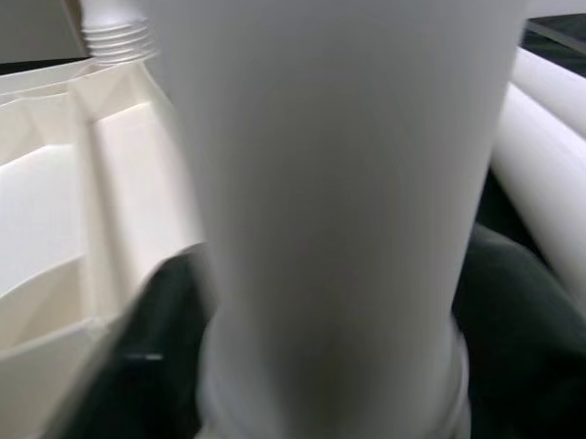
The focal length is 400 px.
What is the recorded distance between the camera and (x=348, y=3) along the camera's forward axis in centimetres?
4.1

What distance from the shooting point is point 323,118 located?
0.149 ft

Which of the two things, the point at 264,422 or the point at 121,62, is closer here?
the point at 264,422

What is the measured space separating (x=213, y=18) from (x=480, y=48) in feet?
0.14

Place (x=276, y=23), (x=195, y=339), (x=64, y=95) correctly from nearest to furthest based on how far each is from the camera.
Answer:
(x=276, y=23)
(x=195, y=339)
(x=64, y=95)

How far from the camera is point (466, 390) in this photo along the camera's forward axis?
0.203ft

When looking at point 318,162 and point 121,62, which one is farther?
point 121,62

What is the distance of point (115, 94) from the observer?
290 millimetres

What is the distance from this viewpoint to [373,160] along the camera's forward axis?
0.05 m

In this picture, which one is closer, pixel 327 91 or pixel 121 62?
pixel 327 91

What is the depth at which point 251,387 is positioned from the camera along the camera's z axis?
2.45 inches

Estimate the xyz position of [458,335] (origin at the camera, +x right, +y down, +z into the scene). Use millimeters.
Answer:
(26, 18, 63)

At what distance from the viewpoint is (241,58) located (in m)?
0.04

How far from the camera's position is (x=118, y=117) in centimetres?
29.6

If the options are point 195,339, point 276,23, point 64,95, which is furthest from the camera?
point 64,95

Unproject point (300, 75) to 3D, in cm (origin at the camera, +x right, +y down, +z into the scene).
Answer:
(0.1, -1.6, 4.3)

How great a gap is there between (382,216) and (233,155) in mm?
21

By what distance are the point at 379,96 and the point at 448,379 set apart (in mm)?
44

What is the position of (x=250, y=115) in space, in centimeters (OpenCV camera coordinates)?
(-0.5, -1.2, 4.7)

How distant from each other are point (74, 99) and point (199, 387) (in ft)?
0.92

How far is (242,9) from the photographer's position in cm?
4.2
